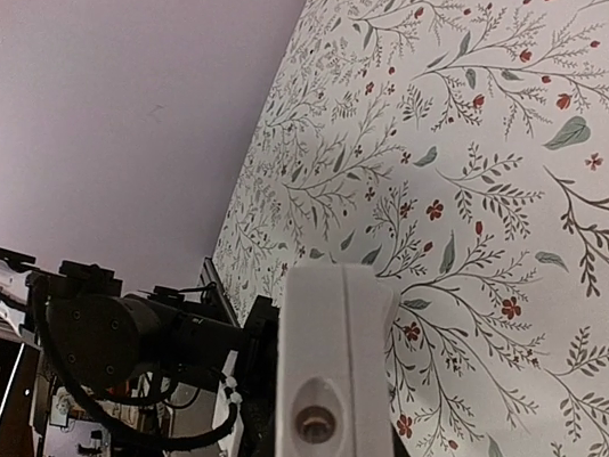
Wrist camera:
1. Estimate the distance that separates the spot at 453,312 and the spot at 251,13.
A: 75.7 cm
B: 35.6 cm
A
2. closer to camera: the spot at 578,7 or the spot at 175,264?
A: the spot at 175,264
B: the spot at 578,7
B
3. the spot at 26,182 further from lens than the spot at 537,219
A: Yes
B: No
A
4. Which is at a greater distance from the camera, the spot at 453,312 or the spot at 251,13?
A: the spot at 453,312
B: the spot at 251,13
B
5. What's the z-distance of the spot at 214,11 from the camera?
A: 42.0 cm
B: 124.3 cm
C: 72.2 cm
C
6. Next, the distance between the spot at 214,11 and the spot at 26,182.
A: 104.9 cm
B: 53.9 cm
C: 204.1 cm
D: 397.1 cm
B
